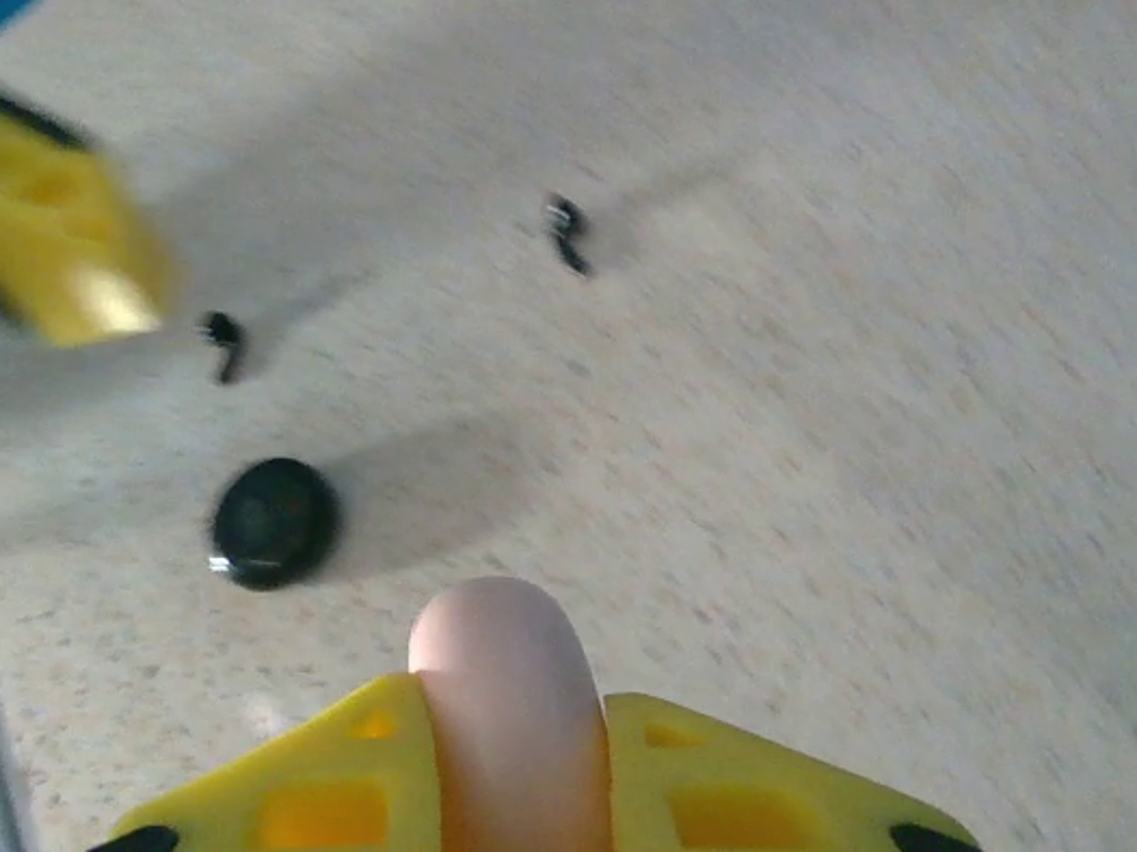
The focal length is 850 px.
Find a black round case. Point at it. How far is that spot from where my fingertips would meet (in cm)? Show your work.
Where the fingertips would meet: pixel (530, 734), depth ~ 9.3 cm
Black round case: pixel (273, 520), depth ~ 29.8 cm
Ahead = object depth - fingertip depth = 29.8 - 9.3 = 20.5 cm
Right of the fingertips ~ -8.7 cm
Down from the fingertips ~ 0.1 cm
Distance = sqrt(ahead**2 + right**2 + down**2) = sqrt(20.5**2 + (-8.7)**2 + 0.1**2) = 22.3 cm
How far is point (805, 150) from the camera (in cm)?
31.1
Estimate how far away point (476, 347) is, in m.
0.324
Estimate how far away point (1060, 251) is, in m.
0.263
